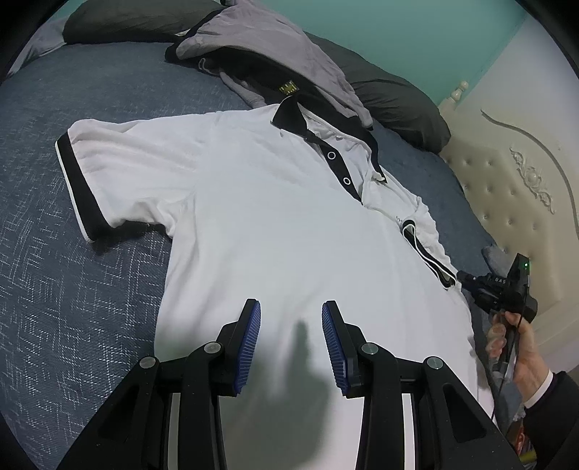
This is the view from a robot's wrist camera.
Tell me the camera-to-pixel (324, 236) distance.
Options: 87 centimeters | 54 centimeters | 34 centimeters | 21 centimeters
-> 21 centimeters
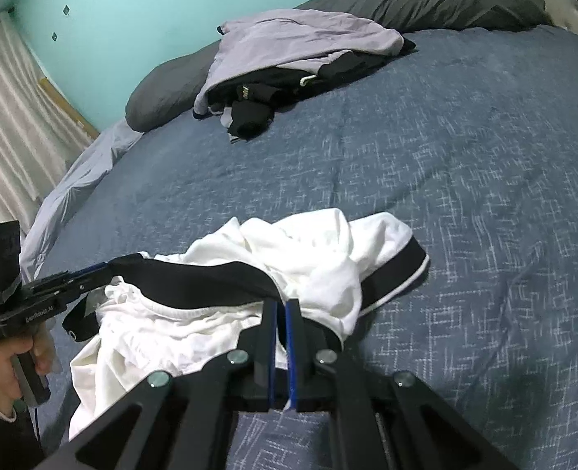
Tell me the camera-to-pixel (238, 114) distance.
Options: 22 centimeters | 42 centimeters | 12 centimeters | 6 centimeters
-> 42 centimeters
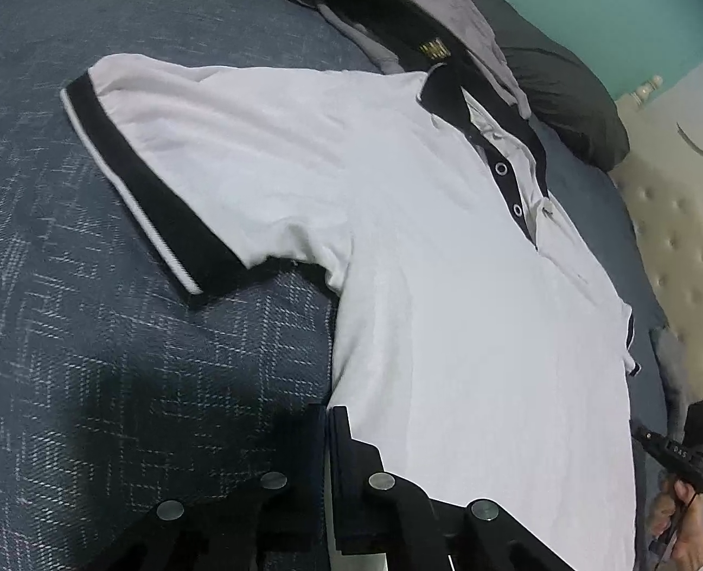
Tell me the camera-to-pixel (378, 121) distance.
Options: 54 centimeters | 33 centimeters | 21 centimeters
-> 21 centimeters
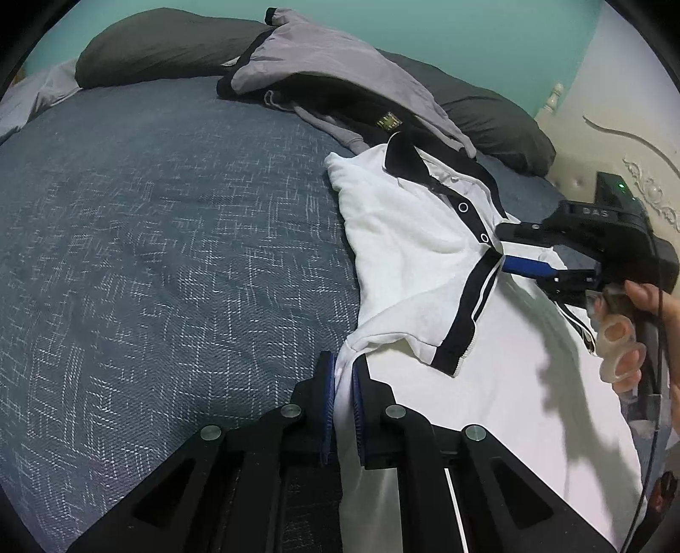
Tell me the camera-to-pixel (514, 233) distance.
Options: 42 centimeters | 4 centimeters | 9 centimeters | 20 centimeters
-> 20 centimeters
